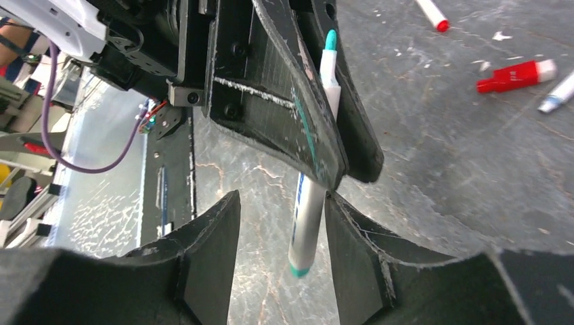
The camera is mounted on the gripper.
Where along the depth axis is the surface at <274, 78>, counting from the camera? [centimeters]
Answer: It's roughly 13.0 centimeters from the lens.
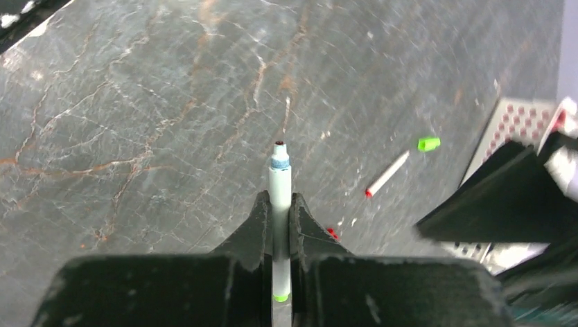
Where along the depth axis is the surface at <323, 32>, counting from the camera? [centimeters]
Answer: It's roughly 27.1 centimeters from the lens.
